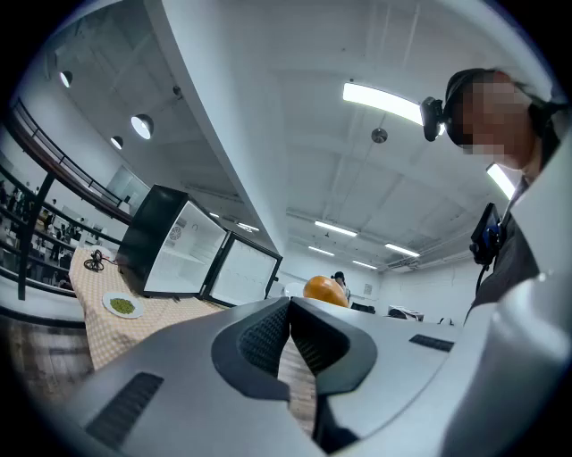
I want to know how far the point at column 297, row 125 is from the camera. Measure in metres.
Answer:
2.25
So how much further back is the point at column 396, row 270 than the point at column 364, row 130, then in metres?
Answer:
3.43
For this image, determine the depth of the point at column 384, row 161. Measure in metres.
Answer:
2.24
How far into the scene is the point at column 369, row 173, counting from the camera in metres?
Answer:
2.64
